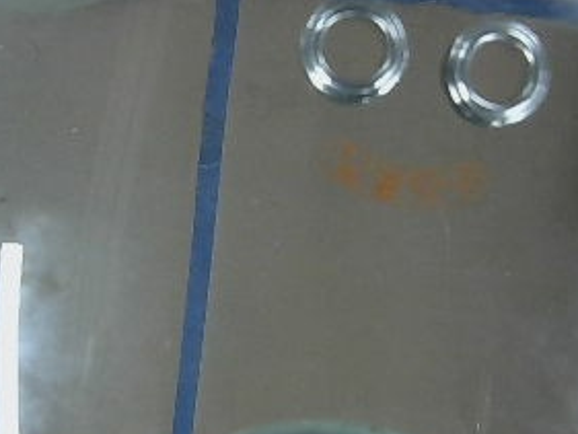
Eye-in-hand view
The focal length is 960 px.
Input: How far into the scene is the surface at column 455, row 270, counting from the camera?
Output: 45.1 cm
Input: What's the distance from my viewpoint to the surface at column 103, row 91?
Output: 41.7 cm
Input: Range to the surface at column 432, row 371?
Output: 46.0 cm
